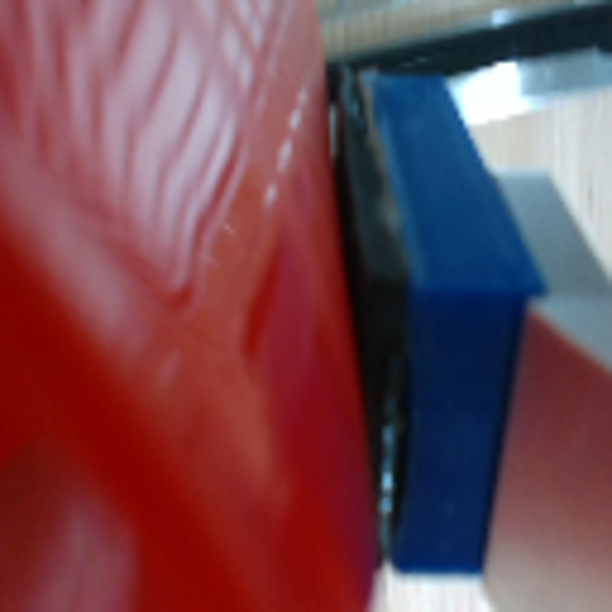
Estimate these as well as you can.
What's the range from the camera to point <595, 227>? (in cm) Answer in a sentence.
The estimated depth of point <595, 227> from the camera is 36.5 cm.
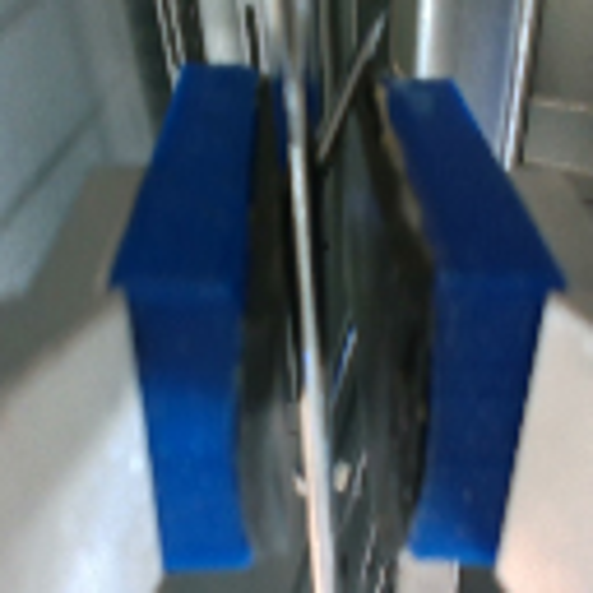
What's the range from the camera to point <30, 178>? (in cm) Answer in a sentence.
The estimated depth of point <30, 178> from the camera is 11.9 cm.
